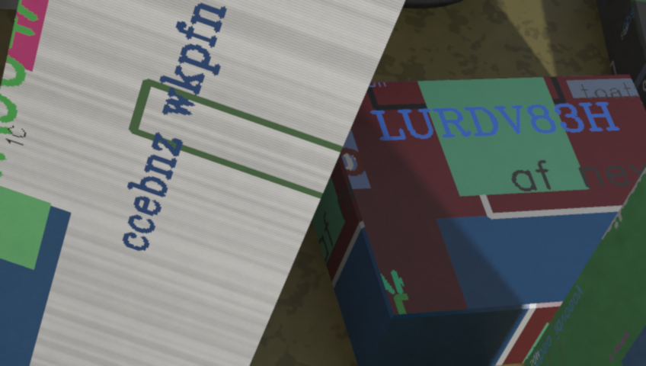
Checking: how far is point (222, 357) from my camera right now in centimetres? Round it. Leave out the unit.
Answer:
36
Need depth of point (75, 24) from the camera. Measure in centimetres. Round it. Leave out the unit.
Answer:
31
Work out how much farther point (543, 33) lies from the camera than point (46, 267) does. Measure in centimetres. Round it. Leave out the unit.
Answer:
25
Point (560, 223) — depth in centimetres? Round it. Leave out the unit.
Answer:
52
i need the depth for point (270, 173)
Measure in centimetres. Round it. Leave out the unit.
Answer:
32
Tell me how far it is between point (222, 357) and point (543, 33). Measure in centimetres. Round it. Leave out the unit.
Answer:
27
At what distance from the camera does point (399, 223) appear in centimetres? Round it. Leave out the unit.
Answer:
51
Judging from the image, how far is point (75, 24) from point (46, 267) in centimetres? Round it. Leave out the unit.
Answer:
6
